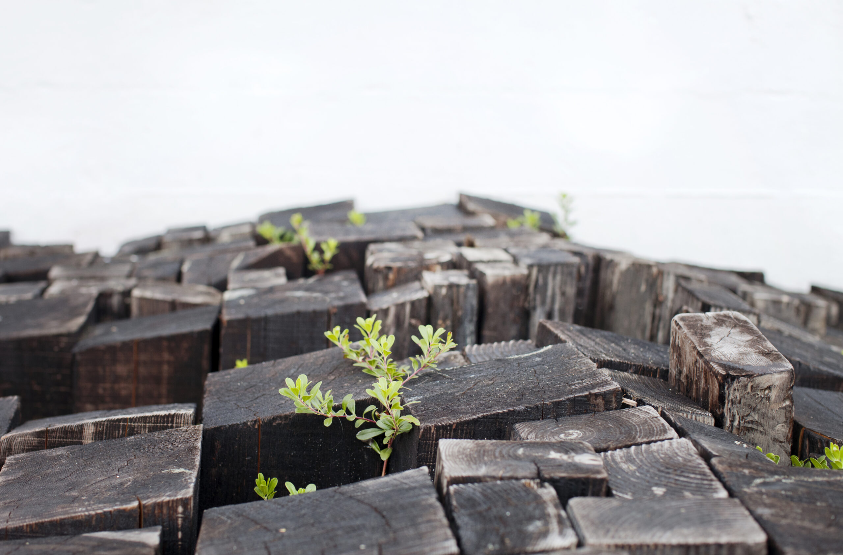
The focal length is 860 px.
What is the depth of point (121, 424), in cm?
82.0
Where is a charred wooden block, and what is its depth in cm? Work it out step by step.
Pixel: (501, 399)
Edge pixels: (396, 441), (604, 370)
Size in pixels = sqrt((604 - 396)^2 + (441 - 370)^2) = 220 px
Actual size ≈ 19.5 cm
Depth = focal length * actual size / size in pixels = 860 * 19.5 / 220 = 76.2 cm
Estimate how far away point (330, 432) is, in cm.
81.6
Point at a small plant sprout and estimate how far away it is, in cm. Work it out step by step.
Pixel: (379, 389)
Edge pixels: (324, 418), (448, 332)
Size in pixels = sqrt((448 - 324)^2 + (418 - 332)^2) = 151 px
Actual size ≈ 14.1 cm
Depth = focal length * actual size / size in pixels = 860 * 14.1 / 151 = 80.3 cm
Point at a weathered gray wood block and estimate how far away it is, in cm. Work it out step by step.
Pixel: (521, 465)
Edge pixels: (437, 460), (605, 471)
Size in pixels = sqrt((605 - 437)^2 + (471 - 460)^2) = 168 px
Actual size ≈ 12.5 cm
Depth = focal length * actual size / size in pixels = 860 * 12.5 / 168 = 64.0 cm
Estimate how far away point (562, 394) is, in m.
0.754
